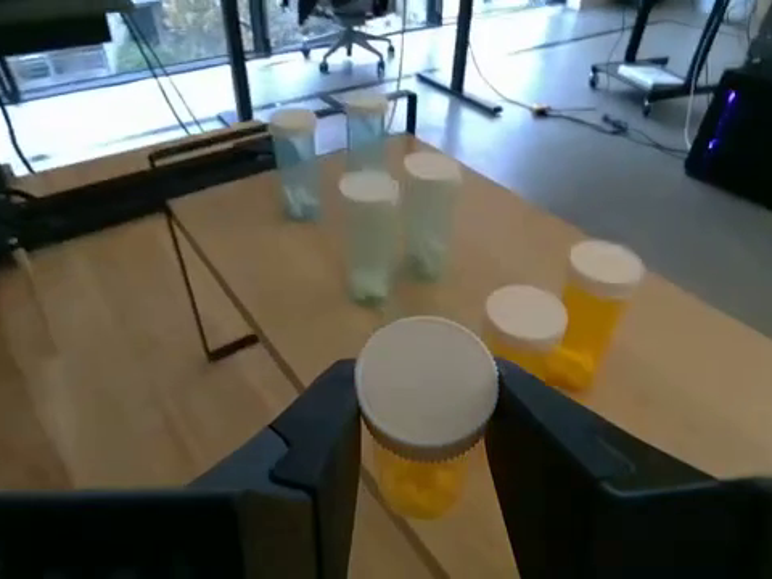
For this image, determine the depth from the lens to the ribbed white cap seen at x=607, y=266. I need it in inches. About 7.3 in from the camera.
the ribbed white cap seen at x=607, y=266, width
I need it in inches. My estimate is 1.0 in.
